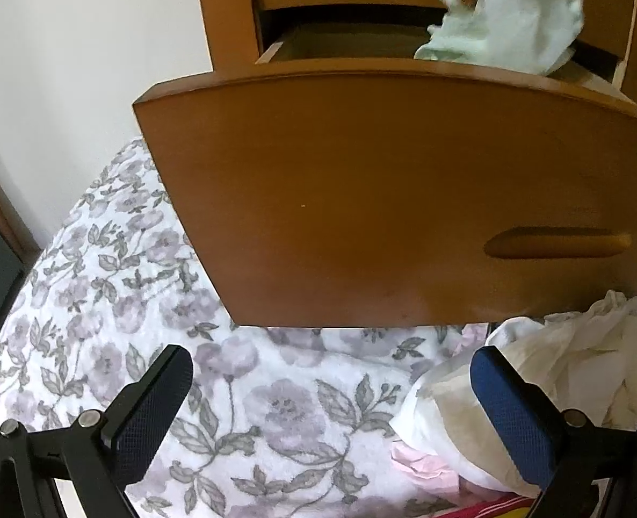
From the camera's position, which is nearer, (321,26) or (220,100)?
(220,100)

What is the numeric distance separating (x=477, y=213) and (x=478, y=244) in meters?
0.020

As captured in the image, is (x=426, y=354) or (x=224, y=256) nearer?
(x=224, y=256)

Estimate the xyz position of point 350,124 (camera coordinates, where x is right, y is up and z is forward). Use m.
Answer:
(0.010, 0.044, 0.101)

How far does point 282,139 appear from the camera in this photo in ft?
0.352

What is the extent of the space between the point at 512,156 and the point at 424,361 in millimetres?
246

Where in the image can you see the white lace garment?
(518, 14)

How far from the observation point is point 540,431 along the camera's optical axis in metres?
0.059

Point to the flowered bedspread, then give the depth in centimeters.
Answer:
(115, 288), 39.6 centimeters

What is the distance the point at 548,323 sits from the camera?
0.185 metres

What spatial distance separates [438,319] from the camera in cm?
19.6

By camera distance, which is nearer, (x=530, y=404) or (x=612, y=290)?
(x=530, y=404)

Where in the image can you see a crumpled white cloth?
(588, 357)

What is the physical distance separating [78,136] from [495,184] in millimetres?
1098

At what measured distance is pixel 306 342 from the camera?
1.079ft

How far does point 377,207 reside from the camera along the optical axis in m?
0.128

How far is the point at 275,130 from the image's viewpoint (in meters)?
0.104

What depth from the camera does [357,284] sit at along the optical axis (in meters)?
0.170

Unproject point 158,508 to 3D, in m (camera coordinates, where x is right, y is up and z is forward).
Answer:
(-0.152, -0.234, 0.215)

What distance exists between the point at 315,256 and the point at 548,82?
0.125m
